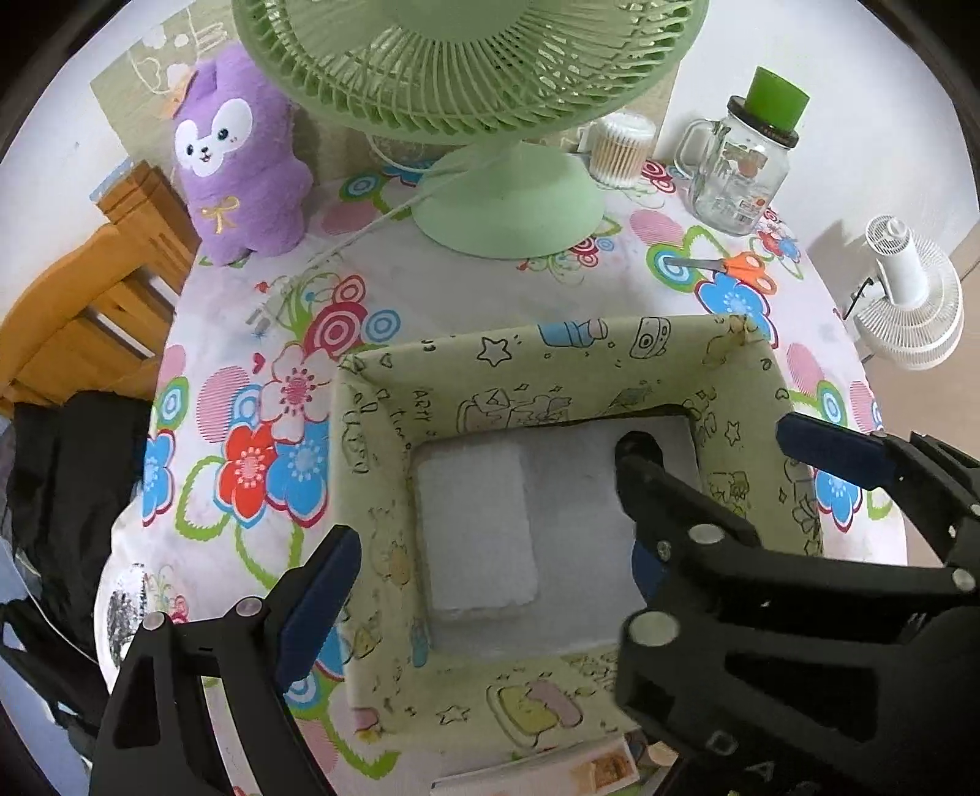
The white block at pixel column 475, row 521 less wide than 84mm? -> Yes
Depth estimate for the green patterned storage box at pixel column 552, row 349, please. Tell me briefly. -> Approximately 143mm.
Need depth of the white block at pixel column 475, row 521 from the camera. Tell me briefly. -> That's 176mm.
